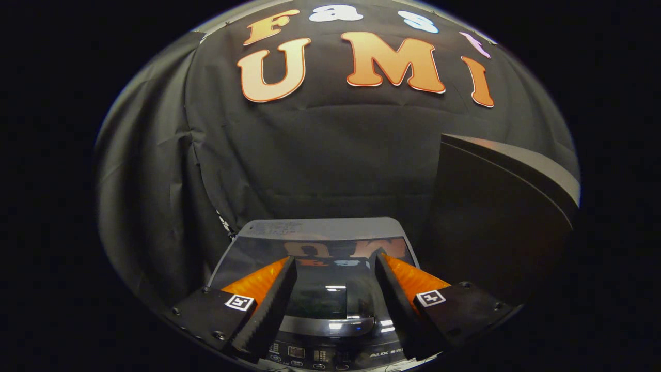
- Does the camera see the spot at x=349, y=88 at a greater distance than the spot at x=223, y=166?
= No
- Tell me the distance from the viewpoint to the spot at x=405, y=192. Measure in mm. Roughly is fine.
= 630
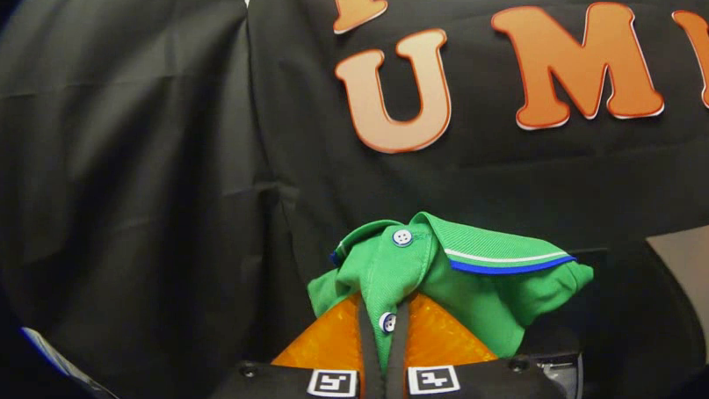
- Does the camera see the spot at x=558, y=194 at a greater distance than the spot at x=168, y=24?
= No
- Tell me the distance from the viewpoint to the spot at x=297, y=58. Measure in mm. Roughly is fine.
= 831
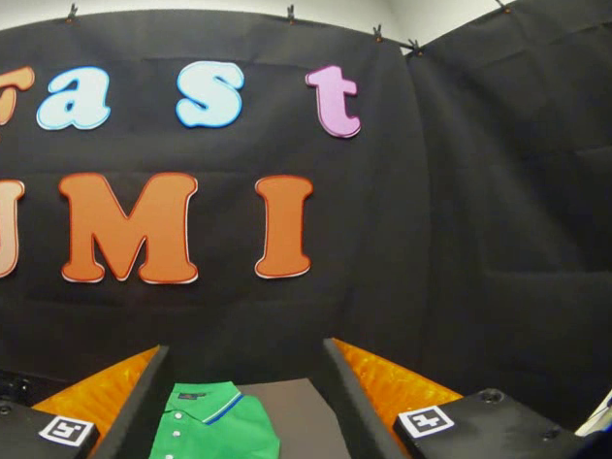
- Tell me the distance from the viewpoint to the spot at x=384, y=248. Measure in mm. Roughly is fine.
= 1148
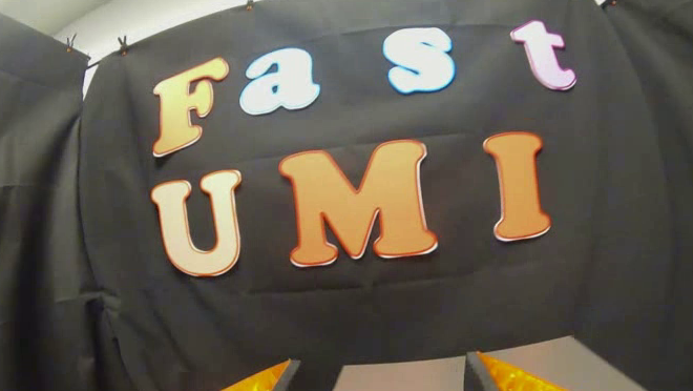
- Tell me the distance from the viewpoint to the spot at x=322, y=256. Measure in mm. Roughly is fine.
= 846
